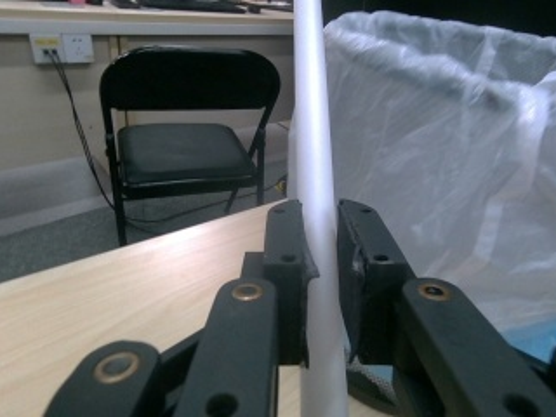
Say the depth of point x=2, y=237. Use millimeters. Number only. 1362
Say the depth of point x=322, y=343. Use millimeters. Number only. 90
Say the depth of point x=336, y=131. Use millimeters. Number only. 206
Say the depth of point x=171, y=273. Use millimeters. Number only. 415
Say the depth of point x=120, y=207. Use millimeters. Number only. 1067
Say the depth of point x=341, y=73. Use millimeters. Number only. 199
